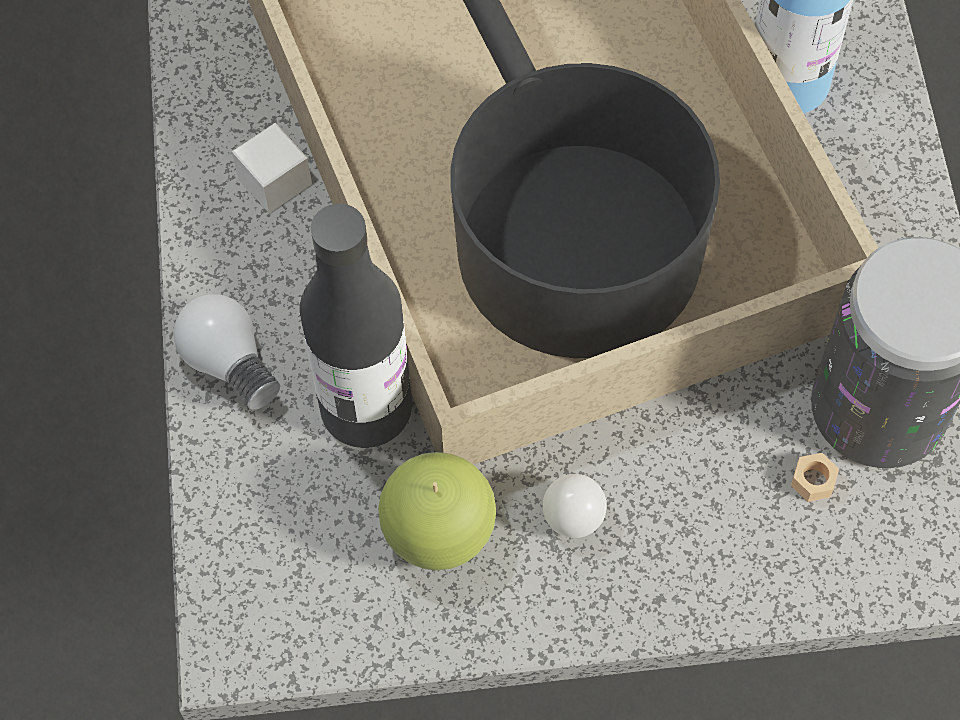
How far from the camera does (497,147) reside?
1300 millimetres

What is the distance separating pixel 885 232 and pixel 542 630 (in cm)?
36.7

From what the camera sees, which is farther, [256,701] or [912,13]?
[912,13]

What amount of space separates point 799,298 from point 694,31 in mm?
268

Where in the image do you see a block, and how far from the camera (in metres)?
(272, 167), 1.299 metres

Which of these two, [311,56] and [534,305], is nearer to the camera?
[534,305]

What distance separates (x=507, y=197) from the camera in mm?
1320

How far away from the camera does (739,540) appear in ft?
3.989

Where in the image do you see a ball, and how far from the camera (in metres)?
[574, 505], 1.186 metres

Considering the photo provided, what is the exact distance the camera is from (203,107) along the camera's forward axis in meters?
1.364

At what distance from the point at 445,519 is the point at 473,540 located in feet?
0.079

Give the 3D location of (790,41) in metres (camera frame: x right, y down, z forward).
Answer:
(0.205, -0.210, 1.280)

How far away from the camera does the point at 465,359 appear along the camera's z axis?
1.271 meters

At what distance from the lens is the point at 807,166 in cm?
126.6

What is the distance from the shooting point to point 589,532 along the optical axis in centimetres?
119.8

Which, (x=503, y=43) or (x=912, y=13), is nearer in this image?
(x=503, y=43)

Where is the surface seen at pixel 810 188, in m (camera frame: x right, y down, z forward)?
(0.217, -0.113, 1.274)

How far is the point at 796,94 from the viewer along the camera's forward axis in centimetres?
133.2

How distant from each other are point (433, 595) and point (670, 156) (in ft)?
1.106
